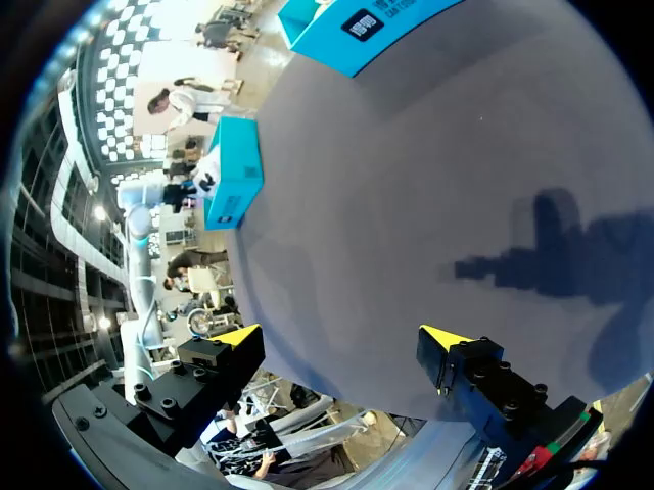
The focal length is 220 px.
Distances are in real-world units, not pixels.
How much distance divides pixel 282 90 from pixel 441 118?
527 millimetres

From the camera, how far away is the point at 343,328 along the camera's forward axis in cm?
40.8

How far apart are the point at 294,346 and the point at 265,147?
0.616 meters

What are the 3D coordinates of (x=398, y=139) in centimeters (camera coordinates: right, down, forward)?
(8.3, -16.4, 27.9)

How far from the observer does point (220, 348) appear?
0.236ft

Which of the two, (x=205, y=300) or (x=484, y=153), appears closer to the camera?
(x=484, y=153)

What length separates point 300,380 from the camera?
58.5 centimetres

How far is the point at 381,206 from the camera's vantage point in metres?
0.316

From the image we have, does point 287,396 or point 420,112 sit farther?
point 287,396

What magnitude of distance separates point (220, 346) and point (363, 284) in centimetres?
29.9

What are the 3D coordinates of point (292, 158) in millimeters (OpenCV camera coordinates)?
(-118, -225, 481)

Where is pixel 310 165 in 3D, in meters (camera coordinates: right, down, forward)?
(-0.067, -0.183, 0.434)

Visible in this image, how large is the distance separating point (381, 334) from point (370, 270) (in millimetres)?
112

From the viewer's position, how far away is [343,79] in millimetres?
334

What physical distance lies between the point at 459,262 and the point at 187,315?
12.874 feet

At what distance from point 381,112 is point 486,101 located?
0.169m

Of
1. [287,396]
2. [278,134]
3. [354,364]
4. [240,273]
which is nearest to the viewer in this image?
[354,364]

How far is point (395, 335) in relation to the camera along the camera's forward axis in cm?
31.8

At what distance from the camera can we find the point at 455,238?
0.789 ft

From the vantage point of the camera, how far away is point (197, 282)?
2322mm

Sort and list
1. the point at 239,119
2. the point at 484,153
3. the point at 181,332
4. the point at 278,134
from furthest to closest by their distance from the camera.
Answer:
the point at 181,332
the point at 239,119
the point at 278,134
the point at 484,153

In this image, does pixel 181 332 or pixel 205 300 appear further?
pixel 181 332

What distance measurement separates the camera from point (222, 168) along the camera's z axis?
0.521 meters
